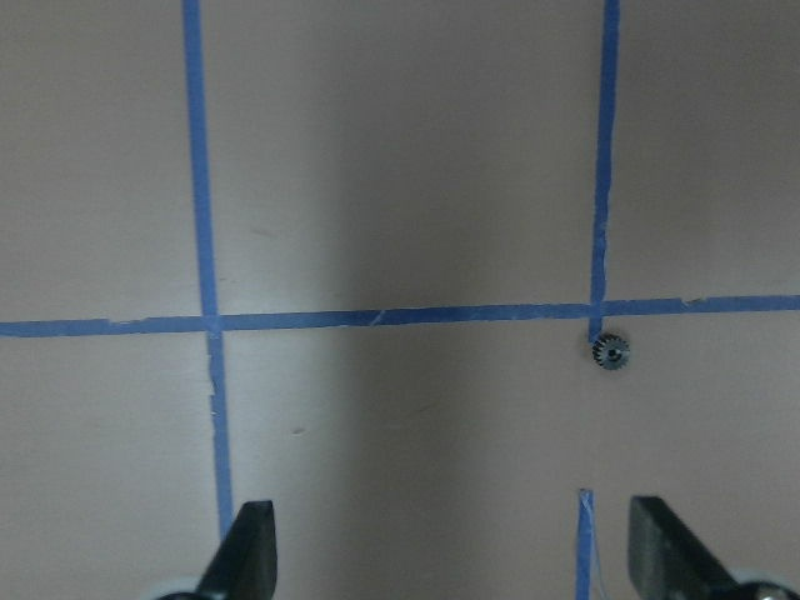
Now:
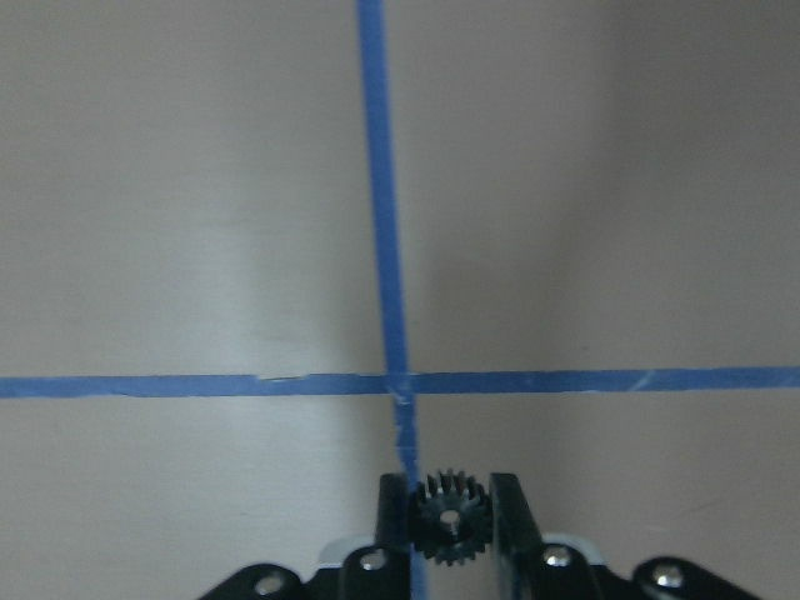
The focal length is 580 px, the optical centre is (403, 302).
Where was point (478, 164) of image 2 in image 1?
out of view
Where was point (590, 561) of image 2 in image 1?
on the gripper
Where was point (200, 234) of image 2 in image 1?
out of view
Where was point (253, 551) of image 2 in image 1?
out of view
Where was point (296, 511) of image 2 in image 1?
out of view
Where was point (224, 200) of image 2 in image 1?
out of view
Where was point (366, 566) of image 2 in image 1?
on the gripper
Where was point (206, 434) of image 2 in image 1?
out of view
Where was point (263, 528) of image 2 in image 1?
out of view
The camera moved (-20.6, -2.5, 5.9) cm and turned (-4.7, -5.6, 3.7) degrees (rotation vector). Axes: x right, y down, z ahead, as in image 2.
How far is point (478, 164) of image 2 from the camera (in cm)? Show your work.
Match in image 1: out of view, so can't triangulate
Depth by eye ~ 23.1 cm
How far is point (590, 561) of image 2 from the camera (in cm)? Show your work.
Match in image 1: it moves with the camera, so can't triangulate
Depth by eye ~ 11.1 cm
